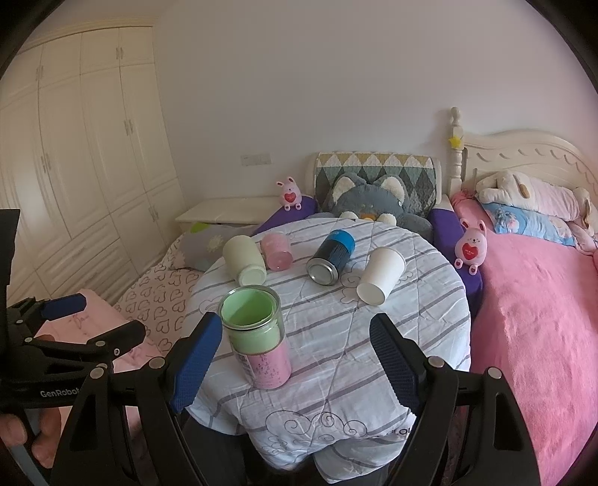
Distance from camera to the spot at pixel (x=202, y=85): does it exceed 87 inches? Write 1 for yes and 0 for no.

0

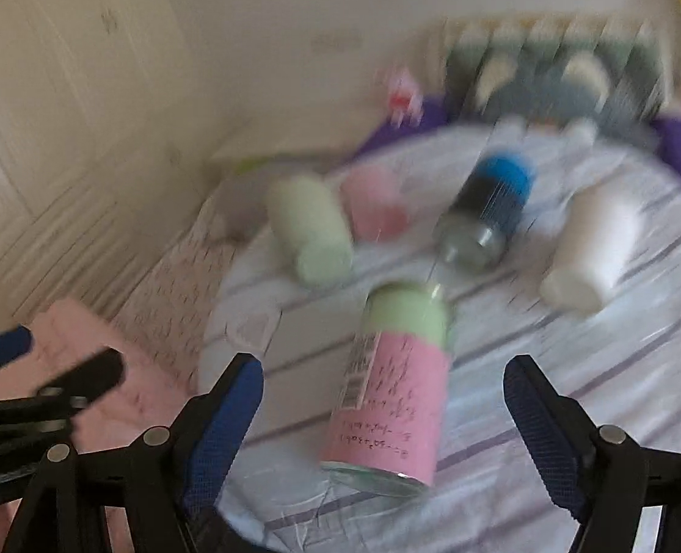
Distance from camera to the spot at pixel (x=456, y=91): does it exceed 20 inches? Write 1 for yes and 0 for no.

1

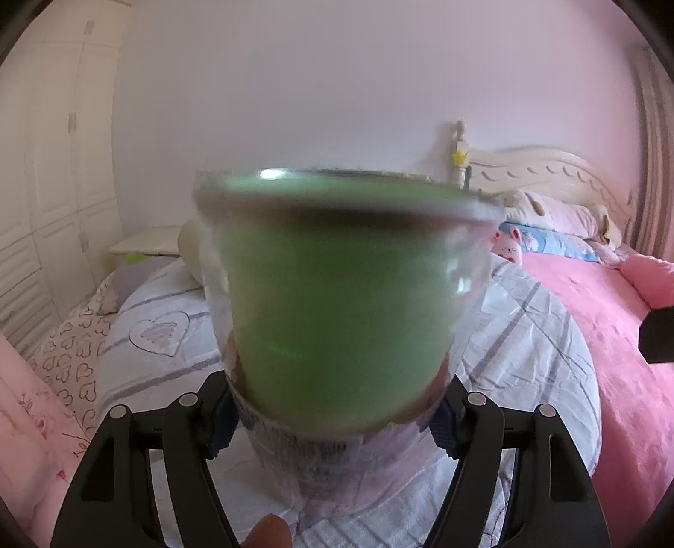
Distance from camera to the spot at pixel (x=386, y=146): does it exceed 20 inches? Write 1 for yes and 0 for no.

1

